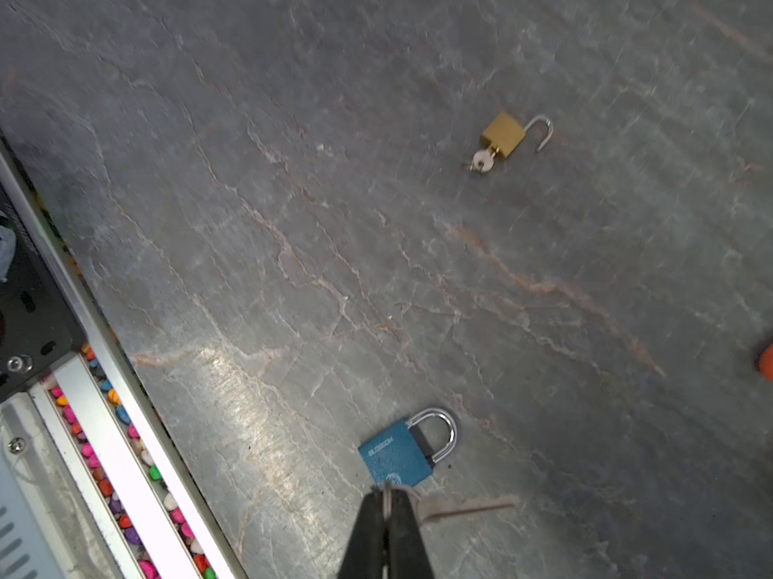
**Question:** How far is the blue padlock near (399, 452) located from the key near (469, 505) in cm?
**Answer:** 6

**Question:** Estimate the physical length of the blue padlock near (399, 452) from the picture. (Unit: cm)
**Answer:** 6

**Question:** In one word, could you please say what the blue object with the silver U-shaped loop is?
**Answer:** Padlock

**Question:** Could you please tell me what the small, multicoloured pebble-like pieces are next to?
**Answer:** The multicoloured pieces are next to the shiny silver strips.

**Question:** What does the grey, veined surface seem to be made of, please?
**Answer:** Marble or similar stone

